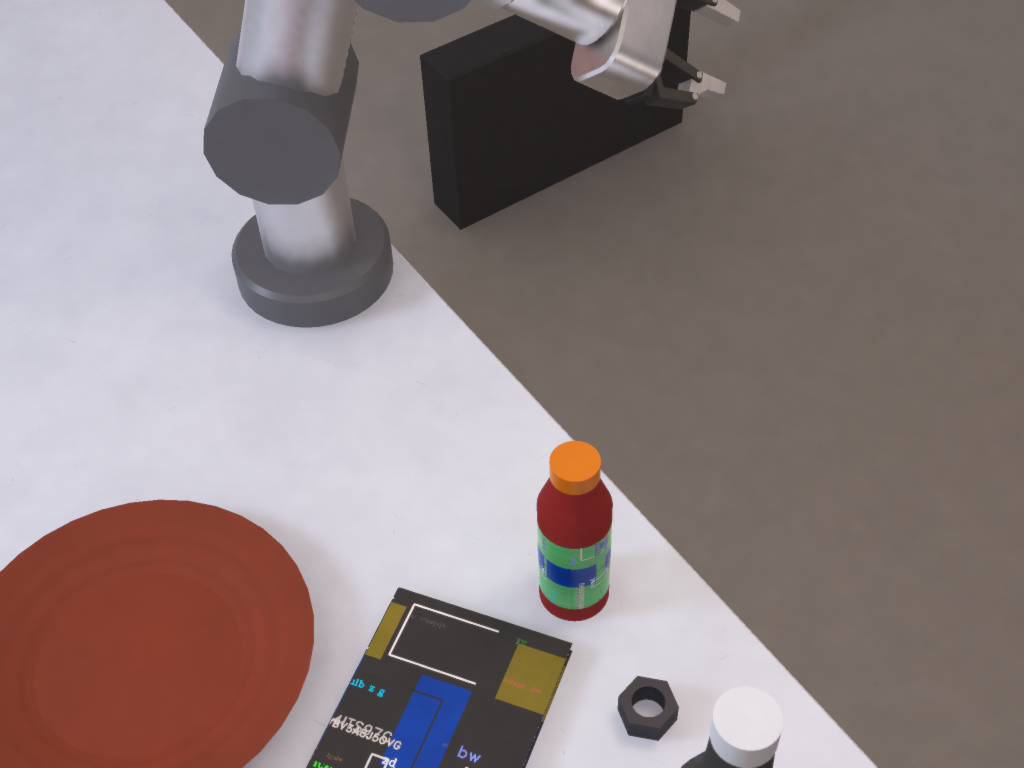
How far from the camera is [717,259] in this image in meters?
2.096

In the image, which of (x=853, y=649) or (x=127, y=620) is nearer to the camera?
(x=127, y=620)

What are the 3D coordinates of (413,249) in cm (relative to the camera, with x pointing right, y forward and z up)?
(-15.4, 213.1, 21.0)

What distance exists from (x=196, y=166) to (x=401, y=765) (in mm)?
602

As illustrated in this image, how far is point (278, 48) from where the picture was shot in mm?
893

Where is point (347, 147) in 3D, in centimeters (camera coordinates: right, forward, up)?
(-27.7, 229.7, 39.8)

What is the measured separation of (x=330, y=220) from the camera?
1.021 meters

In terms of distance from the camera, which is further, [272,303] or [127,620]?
[272,303]

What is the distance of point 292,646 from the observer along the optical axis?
0.861 m

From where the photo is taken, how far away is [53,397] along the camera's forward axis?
1.024m

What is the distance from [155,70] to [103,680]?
0.646 metres

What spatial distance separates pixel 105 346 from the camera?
1056mm

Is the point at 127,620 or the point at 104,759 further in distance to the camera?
the point at 127,620

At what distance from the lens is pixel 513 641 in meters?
0.864

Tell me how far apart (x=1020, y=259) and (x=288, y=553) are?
1.507 metres

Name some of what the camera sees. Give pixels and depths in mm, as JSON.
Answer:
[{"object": "plate", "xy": [150, 641], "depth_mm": 880}]

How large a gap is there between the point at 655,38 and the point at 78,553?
0.508m

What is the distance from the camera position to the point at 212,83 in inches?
49.98
